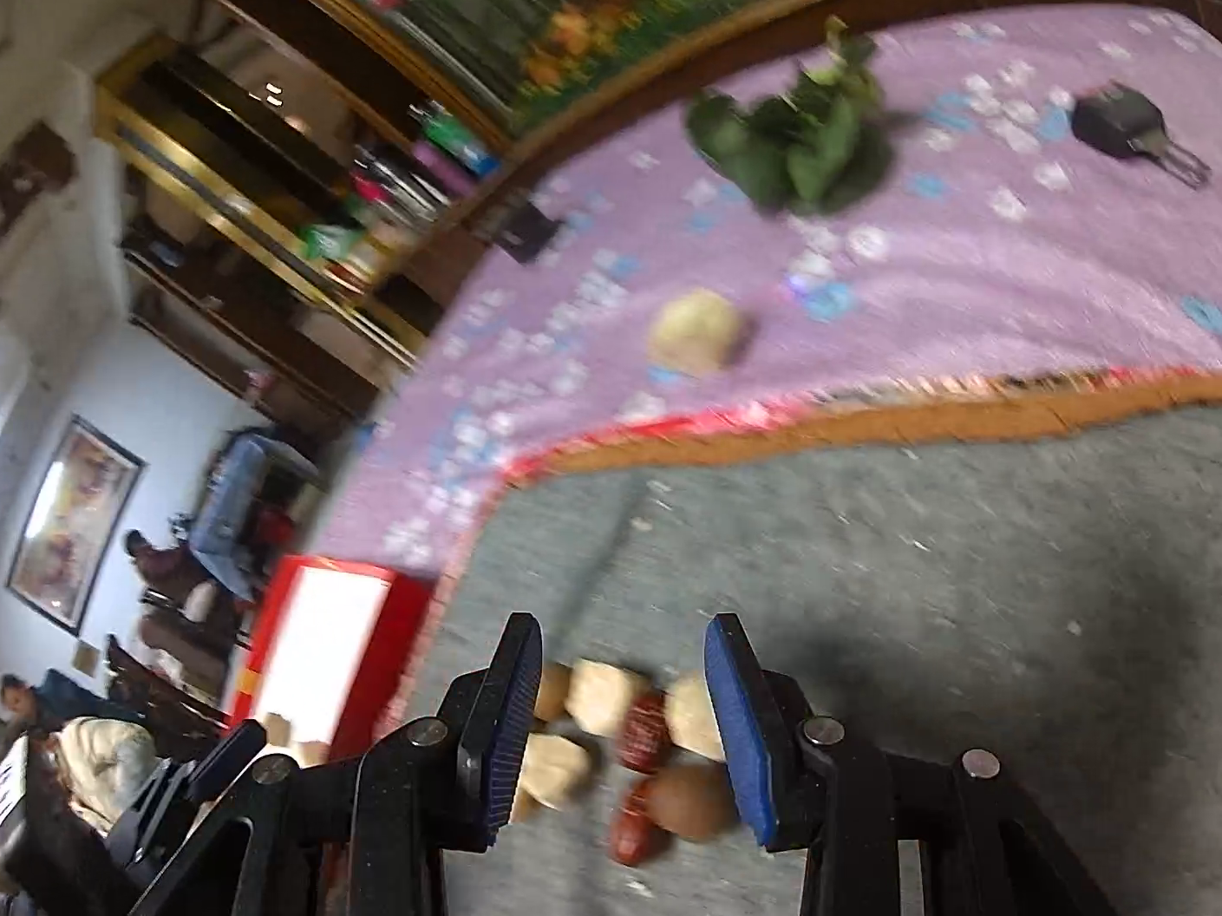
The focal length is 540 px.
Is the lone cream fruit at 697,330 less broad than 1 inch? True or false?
False
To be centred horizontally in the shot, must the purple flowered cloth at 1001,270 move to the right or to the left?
Left
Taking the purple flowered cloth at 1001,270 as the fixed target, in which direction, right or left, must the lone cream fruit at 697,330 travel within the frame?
Right
